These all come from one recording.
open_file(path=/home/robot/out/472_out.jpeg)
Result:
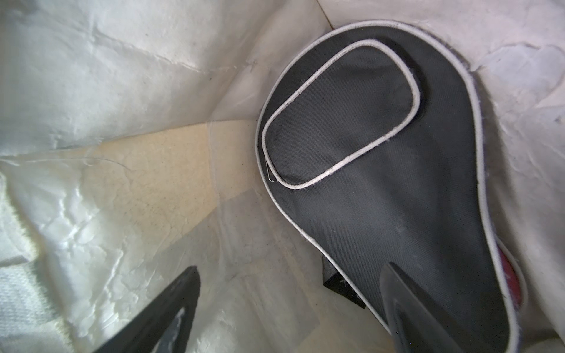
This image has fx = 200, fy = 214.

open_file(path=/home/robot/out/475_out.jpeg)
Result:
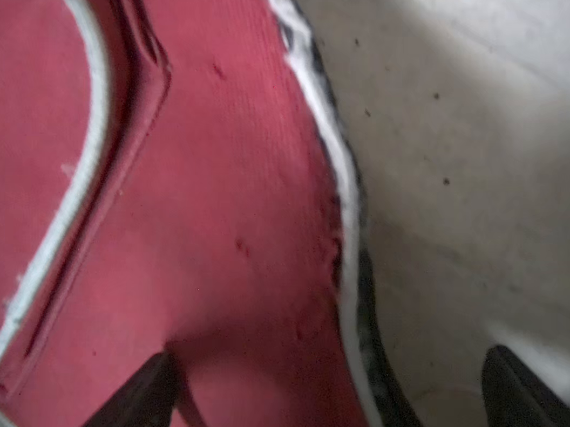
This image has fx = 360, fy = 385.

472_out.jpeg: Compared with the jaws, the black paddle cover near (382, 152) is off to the right.
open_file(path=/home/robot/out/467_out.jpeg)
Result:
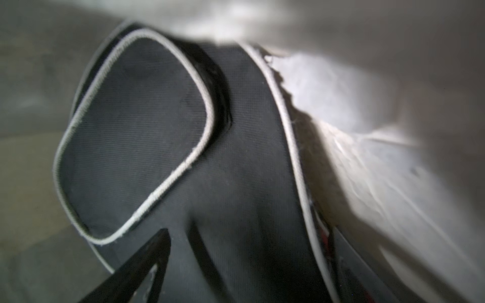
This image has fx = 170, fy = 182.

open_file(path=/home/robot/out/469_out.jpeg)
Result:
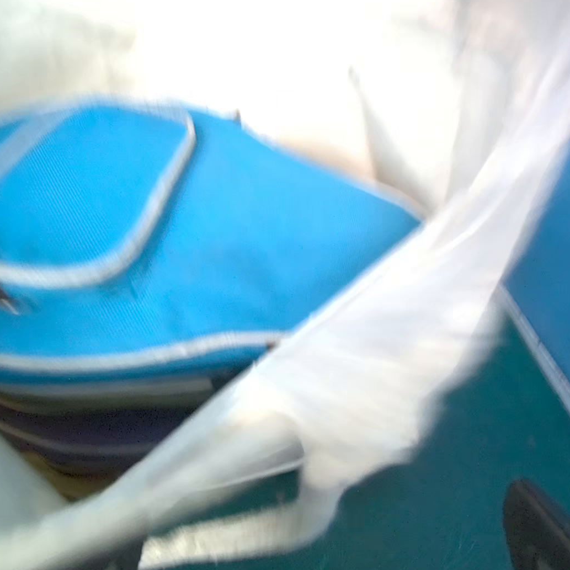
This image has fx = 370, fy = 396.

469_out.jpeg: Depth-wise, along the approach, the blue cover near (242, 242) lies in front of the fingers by twelve centimetres.
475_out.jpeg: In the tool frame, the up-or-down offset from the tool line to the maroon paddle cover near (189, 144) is five centimetres up.
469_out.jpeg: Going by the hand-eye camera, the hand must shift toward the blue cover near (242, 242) up.
